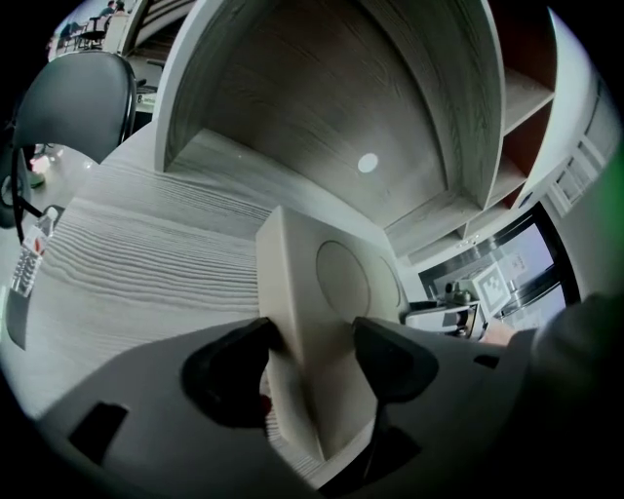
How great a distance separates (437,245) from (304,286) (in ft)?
2.461

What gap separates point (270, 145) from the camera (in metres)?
0.230

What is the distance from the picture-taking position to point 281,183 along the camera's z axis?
0.232 meters

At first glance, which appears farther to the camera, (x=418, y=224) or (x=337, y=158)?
(x=418, y=224)

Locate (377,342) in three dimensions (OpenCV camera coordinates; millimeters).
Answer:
(33, 49, 65)

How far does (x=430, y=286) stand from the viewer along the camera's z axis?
1.883m

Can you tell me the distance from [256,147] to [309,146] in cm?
9.7

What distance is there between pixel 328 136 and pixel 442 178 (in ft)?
1.237

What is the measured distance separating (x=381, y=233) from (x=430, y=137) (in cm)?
33.4

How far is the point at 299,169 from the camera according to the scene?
0.935ft

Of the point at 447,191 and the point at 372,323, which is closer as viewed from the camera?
the point at 372,323

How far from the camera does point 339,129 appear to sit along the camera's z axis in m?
0.220

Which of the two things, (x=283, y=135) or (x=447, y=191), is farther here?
(x=447, y=191)

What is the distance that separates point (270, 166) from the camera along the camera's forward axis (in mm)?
236

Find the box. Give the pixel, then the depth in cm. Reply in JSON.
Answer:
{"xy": [336, 291], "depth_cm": 10.1}

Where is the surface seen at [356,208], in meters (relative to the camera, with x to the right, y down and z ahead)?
(0.126, -0.118, 0.420)

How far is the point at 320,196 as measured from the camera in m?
0.306

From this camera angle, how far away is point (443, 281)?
1750 mm
